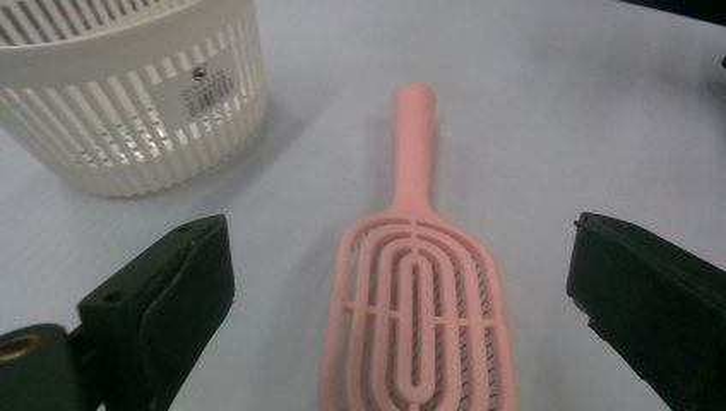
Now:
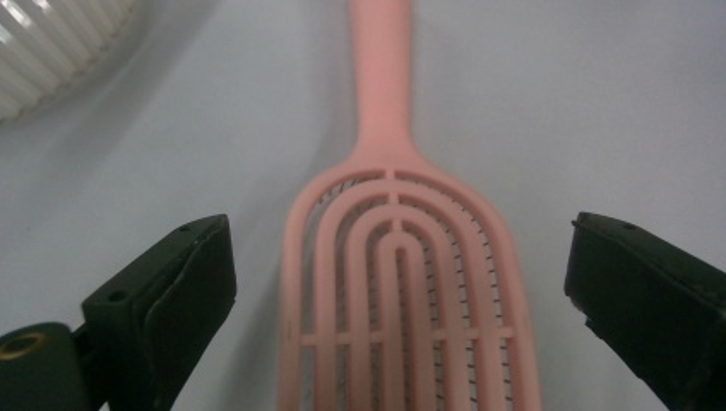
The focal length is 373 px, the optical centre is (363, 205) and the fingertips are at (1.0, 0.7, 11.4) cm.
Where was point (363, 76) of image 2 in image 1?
[399, 164]
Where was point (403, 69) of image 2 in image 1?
[426, 161]
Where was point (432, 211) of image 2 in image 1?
[440, 245]
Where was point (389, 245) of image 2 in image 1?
[408, 261]
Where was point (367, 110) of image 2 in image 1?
[400, 184]
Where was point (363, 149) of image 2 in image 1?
[395, 207]
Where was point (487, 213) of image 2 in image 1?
[480, 248]
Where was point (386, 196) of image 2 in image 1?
[408, 234]
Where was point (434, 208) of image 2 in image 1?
[441, 243]
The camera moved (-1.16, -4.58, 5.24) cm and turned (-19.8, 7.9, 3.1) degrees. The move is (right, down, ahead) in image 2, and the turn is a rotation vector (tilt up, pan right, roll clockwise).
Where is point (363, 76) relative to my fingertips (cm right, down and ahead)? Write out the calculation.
Same point in image 1: (399, 164)
Lens distortion: small
With the camera's turn undone = (399, 164) rotated by (19.8, -7.9, -3.1) degrees = (342, 22)
Disparity in y = 22 - 76 = -54 px
Pixels from centre = 22 - 205 = -183 px
Depth = (focal length * move down - pixels from centre * move ahead) / disparity = (373 * (-4.58) - (-183) * 5.24) / (-54) = (-1708.34 - (-958.92)) / (-54) = -749.42 / (-54) = 13.9 cm
Right of the camera = (x - centre x) * depth / focal length = (363 - 363) * 13.9 / 373 = 0.0 cm
Down from the camera = (y - centre y) * depth / focal length = (76 - 205) * 13.9 / 373 = -4.8 cm
Offset = (right, down, depth) - fingertips = (0.0, -4.8, 13.9) - (1.0, 0.7, 11.4) = (-1.0, -5.5, 2.5) cm
If I closed now, would that point be between the fingertips? no
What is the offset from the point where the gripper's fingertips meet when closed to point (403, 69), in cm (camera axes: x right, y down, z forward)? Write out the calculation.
Same point in image 1: (426, 161)
Lens distortion: small
With the camera's turn undone = (426, 161) rotated by (19.8, -7.9, -3.1) degrees = (371, 18)
Disparity in y = 18 - 69 = -51 px
Pixels from centre = 18 - 205 = -187 px
Depth = (focal length * move down - pixels from centre * move ahead) / disparity = (373 * (-4.58) - (-187) * 5.24) / (-51) = (-1708.34 - (-979.88)) / (-51) = -728.46 / (-51) = 14.3 cm
Right of the camera = (x - centre x) * depth / focal length = (403 - 363) * 14.3 / 373 = 1.5 cm
Down from the camera = (y - centre y) * depth / focal length = (69 - 205) * 14.3 / 373 = -5.2 cm
Offset = (right, down, depth) - fingertips = (1.5, -5.2, 14.3) - (1.0, 0.7, 11.4) = (0.5, -5.9, 2.9) cm
If I closed now, would that point be between the fingertips? no
